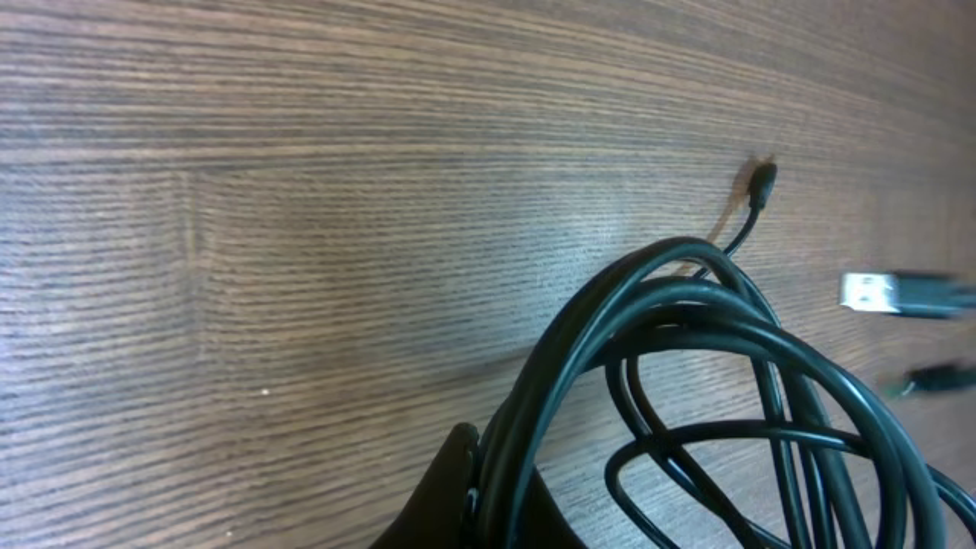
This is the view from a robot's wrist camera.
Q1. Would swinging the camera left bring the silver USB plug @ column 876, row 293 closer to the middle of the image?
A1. no

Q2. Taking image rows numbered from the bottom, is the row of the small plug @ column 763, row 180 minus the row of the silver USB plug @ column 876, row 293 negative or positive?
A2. positive

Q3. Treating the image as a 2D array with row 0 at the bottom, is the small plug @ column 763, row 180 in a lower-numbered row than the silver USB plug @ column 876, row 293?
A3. no

